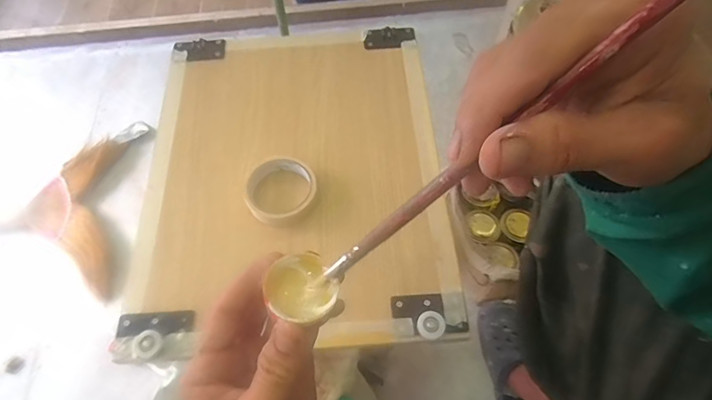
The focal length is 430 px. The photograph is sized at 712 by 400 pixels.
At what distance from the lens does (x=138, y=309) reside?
0.506m

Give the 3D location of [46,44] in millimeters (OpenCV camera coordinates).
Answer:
(-886, -445, 1235)

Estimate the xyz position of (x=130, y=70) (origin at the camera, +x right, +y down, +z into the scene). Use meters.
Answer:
(-0.648, -0.373, 1.241)

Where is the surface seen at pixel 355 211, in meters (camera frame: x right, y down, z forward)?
(-0.001, 0.014, 0.566)

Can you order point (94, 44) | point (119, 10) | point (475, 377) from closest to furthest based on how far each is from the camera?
point (475, 377) < point (94, 44) < point (119, 10)

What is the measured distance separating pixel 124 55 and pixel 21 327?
2.548 feet

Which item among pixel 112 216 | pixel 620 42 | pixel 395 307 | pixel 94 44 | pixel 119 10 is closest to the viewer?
pixel 620 42

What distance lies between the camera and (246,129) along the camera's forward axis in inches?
24.99

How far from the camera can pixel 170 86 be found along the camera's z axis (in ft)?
2.247

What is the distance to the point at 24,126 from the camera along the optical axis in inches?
46.92

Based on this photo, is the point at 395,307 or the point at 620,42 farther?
the point at 395,307

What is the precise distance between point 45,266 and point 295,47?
2.320ft

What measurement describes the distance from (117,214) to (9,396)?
0.391m

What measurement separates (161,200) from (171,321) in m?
0.164

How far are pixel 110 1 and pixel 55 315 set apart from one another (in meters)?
1.701

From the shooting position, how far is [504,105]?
0.152 meters

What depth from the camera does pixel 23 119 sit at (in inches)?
47.20

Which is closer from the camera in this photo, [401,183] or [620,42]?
[620,42]

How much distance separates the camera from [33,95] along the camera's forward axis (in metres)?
1.215

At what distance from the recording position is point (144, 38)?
4.098 ft

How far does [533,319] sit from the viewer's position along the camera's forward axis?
551 mm

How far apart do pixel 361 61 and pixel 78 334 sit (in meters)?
0.739
